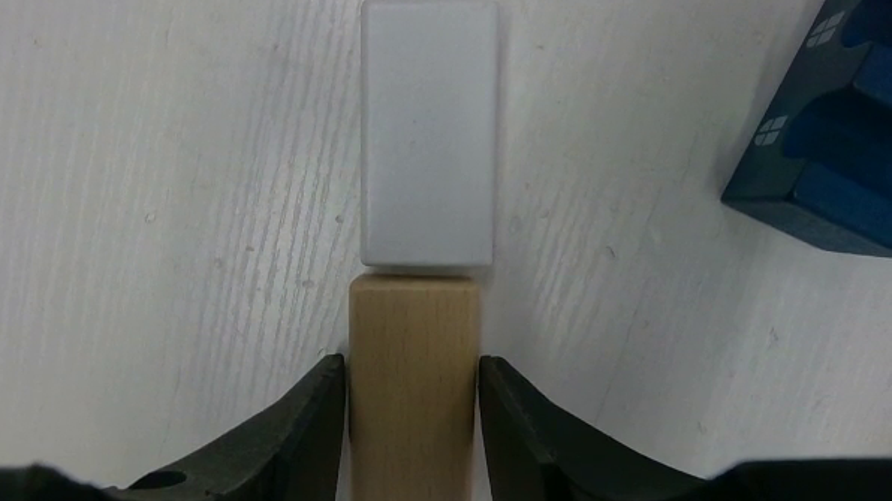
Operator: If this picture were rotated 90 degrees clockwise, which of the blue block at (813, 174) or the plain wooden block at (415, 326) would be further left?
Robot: The plain wooden block
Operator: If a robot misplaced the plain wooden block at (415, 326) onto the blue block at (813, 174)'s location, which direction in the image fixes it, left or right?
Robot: Left
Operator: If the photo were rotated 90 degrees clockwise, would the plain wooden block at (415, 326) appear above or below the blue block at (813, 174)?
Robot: Above
